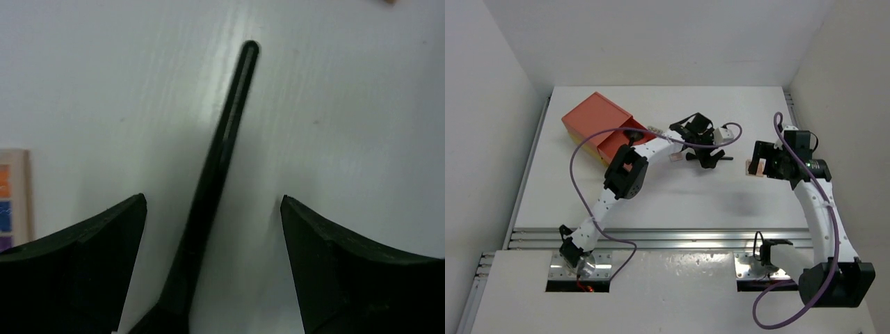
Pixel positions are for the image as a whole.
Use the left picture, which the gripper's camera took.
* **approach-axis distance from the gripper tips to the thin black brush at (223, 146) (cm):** 2.0
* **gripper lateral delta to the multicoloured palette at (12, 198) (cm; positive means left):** 10.8
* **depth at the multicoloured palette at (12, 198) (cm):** 14.5
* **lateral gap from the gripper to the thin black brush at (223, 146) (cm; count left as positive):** -0.6
